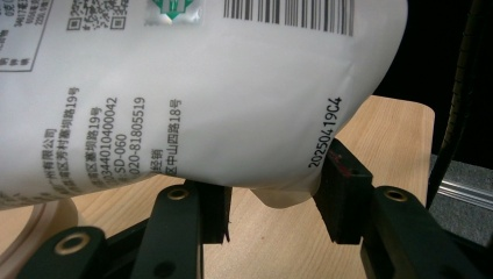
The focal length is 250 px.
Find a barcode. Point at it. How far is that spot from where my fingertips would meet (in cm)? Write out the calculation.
Where the fingertips would meet: pixel (268, 156), depth ≈ 11.4 cm
Barcode: pixel (326, 15), depth ≈ 6.0 cm
Ahead = object depth - fingertip depth = 6.0 - 11.4 = -5.4 cm
Right of the fingertips ≈ 0.9 cm
Down from the fingertips ≈ -3.7 cm
Straight-line distance = √(ahead² + right² + down²) = √((-5.4)² + 0.9² + (-3.7)²) = 6.6 cm
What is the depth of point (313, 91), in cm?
6.2
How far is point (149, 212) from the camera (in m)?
0.21
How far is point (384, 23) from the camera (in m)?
0.06
